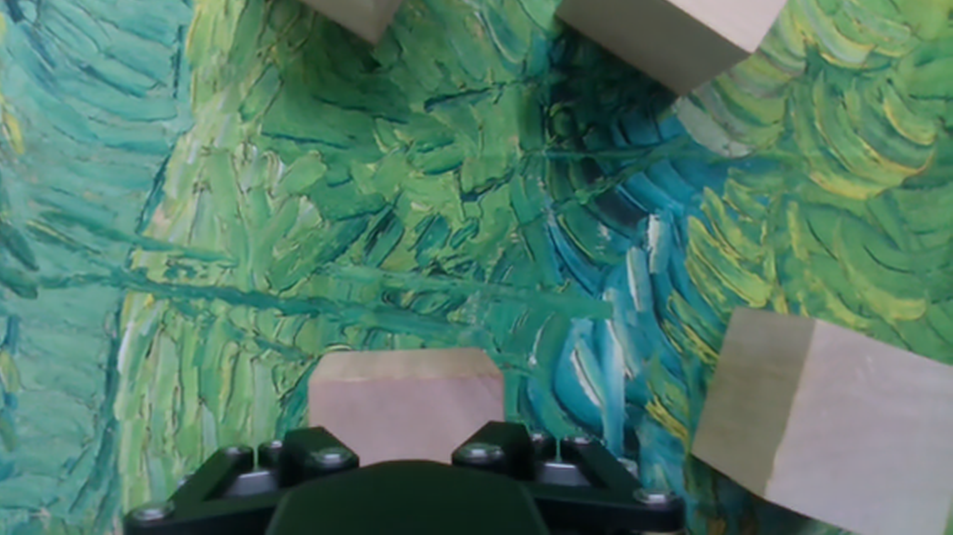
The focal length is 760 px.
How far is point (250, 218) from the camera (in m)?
0.291
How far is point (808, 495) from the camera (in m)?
0.234
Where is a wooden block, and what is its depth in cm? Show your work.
Pixel: (403, 402)
Edges: (309, 408), (503, 404)
Span in pixels = sqrt((503 - 309)**2 + (408 - 404)**2) = 194 px
Physical span ~ 5.8 cm
Distance = focal length * physical span / span in pixels = 760 * 5.8 / 194 = 22.7 cm
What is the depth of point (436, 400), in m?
0.229
